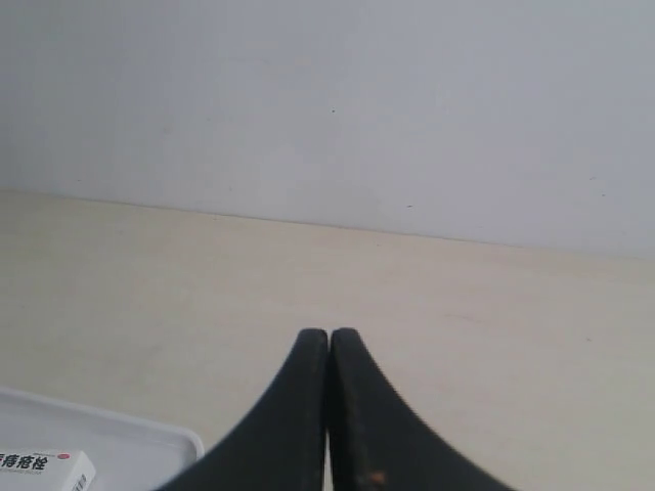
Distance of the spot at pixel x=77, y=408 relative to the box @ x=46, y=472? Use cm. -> 9.4 cm.
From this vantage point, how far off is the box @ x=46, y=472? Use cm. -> 41.3 cm.
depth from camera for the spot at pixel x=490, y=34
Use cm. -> 53.8 cm.
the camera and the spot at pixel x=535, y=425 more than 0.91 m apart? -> Nope.
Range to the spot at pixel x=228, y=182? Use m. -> 0.774 m.
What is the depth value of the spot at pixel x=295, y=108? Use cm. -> 66.4 cm.
